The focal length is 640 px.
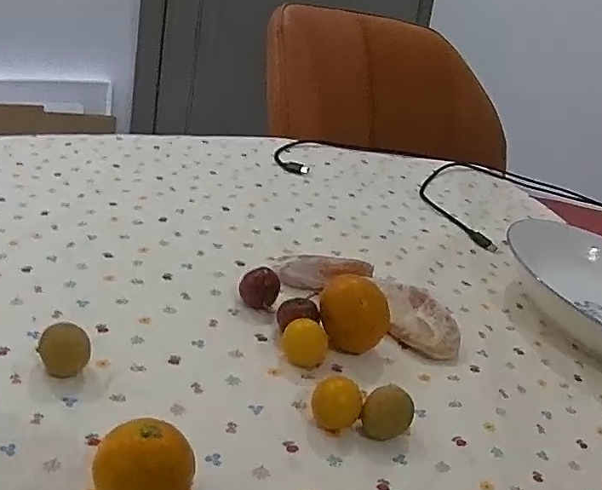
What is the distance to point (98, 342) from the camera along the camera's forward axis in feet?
1.075

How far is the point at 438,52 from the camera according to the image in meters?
0.995

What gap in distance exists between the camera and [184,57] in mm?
1807

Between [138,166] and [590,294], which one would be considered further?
[138,166]

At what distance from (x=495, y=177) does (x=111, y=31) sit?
4.312 feet

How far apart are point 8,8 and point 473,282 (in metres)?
1.606

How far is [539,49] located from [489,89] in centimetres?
23.3

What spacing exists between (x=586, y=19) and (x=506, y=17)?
1.051 ft

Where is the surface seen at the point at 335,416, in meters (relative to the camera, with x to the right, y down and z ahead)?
(0.018, 0.081, 0.296)

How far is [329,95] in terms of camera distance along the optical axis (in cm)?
85.6

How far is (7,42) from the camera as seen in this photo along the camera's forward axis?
1.628m

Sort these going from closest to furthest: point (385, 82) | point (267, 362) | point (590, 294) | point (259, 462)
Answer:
point (259, 462)
point (267, 362)
point (590, 294)
point (385, 82)

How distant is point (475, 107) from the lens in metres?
1.008

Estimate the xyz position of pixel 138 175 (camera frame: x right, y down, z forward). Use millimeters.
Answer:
(-144, -64, 561)

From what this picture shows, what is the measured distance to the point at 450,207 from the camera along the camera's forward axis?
25.24 inches

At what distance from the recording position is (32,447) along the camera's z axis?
0.247 m

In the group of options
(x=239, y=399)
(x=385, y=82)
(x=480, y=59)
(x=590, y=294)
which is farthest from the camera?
(x=480, y=59)

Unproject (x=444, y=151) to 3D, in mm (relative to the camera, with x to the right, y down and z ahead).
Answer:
(234, -154, 1009)

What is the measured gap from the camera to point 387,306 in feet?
1.320

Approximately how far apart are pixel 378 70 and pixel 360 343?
683 millimetres

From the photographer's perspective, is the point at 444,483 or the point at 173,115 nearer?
the point at 444,483

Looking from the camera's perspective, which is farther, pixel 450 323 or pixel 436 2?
pixel 436 2

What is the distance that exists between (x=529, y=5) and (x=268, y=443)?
155.6 centimetres
